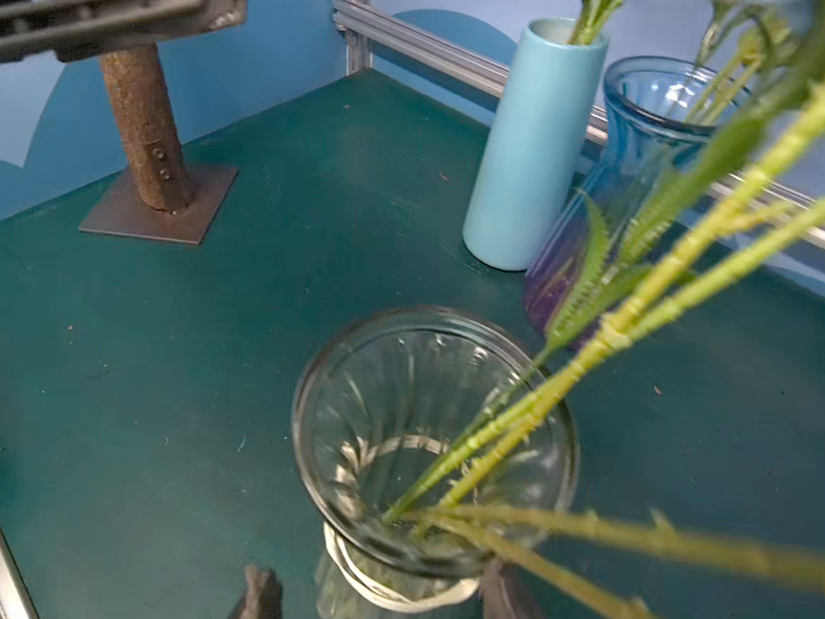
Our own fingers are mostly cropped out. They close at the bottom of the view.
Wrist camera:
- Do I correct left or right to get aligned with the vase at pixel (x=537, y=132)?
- Easy: right.
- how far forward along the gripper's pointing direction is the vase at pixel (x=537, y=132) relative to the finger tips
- Looks like 38.3 cm.
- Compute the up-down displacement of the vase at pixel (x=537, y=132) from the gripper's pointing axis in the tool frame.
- 5.3 cm up relative to the gripper axis.
